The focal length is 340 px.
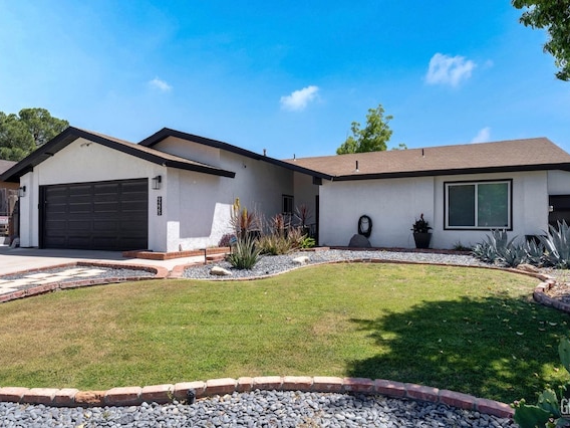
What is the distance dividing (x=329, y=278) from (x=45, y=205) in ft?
40.6

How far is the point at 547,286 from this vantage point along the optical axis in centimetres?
631

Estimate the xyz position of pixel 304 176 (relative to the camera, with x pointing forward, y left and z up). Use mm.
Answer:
(18412, -1037, 2007)

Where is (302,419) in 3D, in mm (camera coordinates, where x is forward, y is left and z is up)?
(2608, -132, -1552)

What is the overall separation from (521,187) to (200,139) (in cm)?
1151

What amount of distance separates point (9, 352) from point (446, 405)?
177 inches

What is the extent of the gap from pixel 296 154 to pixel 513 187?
459 inches

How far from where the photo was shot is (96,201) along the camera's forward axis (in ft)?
41.3

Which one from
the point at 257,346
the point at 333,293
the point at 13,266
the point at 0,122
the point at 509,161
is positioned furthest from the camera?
the point at 0,122

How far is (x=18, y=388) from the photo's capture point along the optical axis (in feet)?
10.1

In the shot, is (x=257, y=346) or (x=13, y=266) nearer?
(x=257, y=346)

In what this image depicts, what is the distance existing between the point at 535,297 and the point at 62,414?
6699 millimetres

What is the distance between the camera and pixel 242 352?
3.69 meters

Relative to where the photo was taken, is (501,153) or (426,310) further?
(501,153)

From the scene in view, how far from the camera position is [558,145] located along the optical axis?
13606mm

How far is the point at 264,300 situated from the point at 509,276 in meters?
5.61

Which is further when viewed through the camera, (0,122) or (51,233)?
(0,122)

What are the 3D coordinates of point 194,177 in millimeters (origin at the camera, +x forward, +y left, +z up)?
(12233, 3243, 1306)

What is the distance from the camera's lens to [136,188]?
11.8 m

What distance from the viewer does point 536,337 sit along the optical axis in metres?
4.10

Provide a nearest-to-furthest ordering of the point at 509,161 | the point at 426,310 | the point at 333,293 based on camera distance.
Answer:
1. the point at 426,310
2. the point at 333,293
3. the point at 509,161

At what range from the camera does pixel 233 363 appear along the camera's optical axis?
135 inches

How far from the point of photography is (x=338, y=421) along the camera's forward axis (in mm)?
2578
